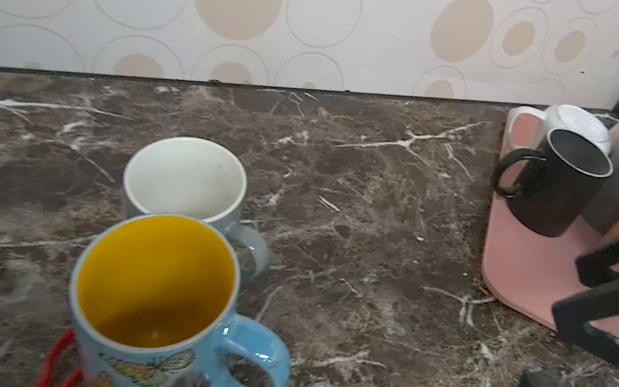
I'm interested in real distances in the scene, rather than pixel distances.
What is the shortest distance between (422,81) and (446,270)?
0.344 metres

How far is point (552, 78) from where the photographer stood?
0.760 metres

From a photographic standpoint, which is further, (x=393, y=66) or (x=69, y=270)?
(x=393, y=66)

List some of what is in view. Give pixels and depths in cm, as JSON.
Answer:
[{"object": "grey mug", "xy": [187, 183], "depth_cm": 37.7}, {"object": "light blue mug", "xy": [154, 296], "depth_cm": 33.1}, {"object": "dark stone table", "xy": [388, 183], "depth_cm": 53.6}]

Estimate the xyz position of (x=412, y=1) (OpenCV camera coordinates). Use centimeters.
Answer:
(14.6, -25.3, 60.8)

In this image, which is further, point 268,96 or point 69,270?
point 268,96

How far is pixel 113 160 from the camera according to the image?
47.5 centimetres

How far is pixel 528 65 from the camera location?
731 millimetres

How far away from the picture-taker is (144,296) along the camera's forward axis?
0.326m

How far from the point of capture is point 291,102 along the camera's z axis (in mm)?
600

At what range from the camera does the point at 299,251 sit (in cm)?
44.6

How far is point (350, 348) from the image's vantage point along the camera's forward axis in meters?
0.393

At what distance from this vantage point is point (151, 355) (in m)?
0.244

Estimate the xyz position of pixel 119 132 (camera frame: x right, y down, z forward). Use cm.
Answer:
(-19.4, -6.2, 50.1)

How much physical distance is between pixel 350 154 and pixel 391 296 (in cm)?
18.4

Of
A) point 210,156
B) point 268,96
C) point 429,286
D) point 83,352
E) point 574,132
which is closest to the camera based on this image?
point 83,352

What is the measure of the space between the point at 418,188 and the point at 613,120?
0.506 metres

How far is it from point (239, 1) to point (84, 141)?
23.5cm
